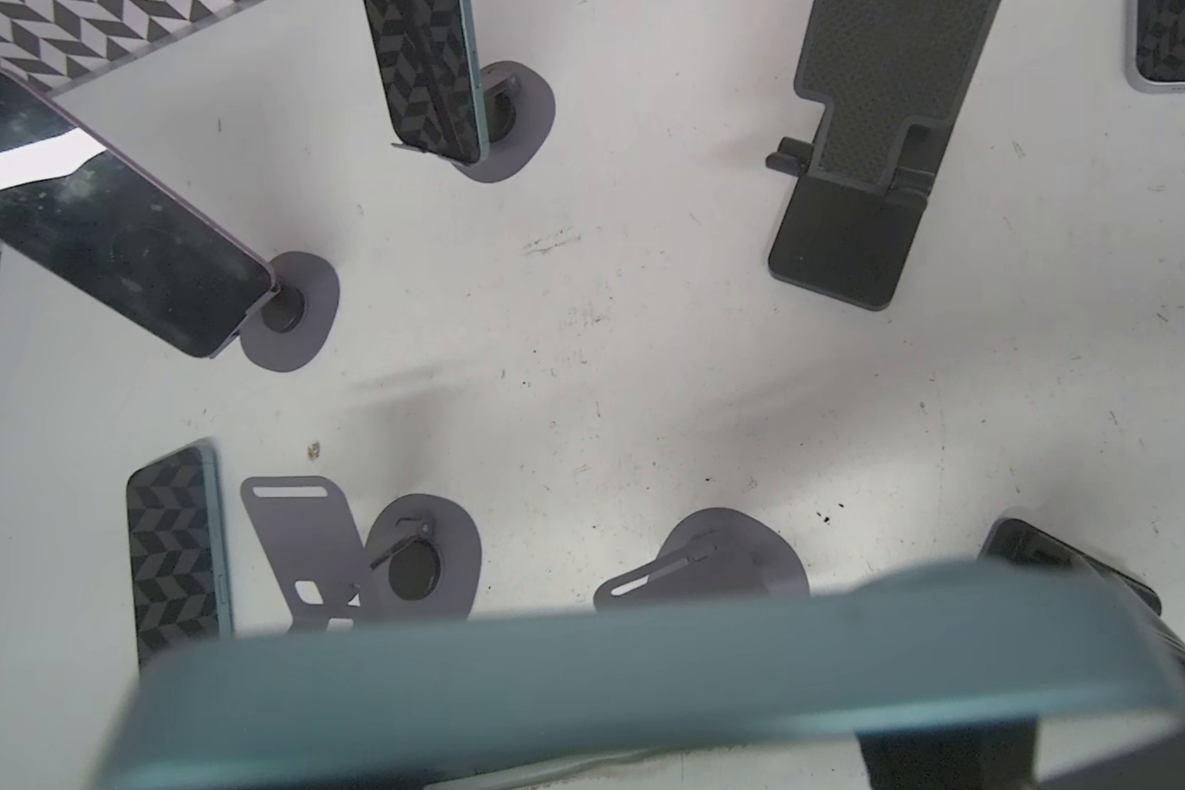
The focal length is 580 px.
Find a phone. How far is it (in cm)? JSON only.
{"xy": [4, 159], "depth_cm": 29.3}
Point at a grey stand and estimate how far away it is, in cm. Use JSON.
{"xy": [286, 332], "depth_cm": 42.1}
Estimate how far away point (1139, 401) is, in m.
0.28
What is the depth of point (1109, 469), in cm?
27.8
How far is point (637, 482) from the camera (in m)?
0.33
